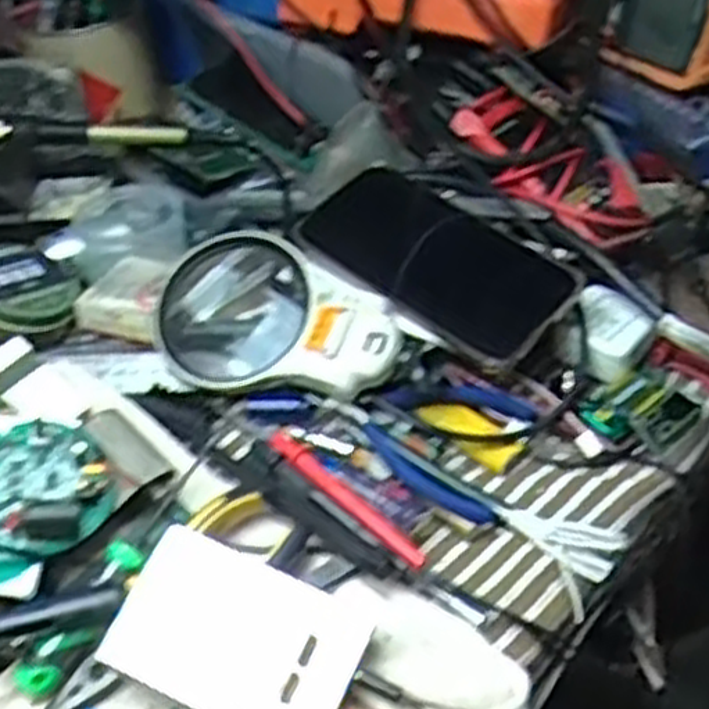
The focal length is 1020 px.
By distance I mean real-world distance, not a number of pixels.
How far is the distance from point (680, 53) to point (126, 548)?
45.2 centimetres

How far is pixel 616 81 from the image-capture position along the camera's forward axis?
0.69m

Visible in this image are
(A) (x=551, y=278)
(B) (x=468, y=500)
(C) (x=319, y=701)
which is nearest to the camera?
(C) (x=319, y=701)

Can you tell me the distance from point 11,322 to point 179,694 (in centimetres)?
25.1

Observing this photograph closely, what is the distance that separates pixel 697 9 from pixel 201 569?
1.462ft

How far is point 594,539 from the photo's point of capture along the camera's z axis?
0.53 meters

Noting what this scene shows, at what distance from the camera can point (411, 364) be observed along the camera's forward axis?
53.9 cm

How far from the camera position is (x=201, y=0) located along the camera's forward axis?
663 millimetres

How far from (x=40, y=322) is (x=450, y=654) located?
0.973ft

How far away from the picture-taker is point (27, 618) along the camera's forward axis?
450mm

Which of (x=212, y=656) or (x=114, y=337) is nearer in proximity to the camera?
(x=212, y=656)

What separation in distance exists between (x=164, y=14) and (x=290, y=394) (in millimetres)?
315

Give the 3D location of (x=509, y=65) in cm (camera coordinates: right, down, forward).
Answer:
(9.1, -16.8, 60.1)

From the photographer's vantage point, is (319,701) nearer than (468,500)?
Yes

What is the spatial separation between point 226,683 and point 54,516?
0.11 m

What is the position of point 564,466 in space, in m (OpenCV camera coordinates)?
(0.115, 0.062, 0.567)

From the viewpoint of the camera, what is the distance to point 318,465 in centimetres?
53.1

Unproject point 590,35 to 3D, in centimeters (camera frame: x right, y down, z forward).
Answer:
(15.0, -20.3, 65.6)

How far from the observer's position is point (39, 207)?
691 millimetres

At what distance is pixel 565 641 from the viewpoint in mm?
514

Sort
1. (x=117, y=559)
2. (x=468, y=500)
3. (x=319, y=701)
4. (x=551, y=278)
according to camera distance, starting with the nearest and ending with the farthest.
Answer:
1. (x=319, y=701)
2. (x=117, y=559)
3. (x=468, y=500)
4. (x=551, y=278)

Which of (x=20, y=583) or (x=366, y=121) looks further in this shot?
(x=366, y=121)

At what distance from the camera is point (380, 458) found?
554 mm
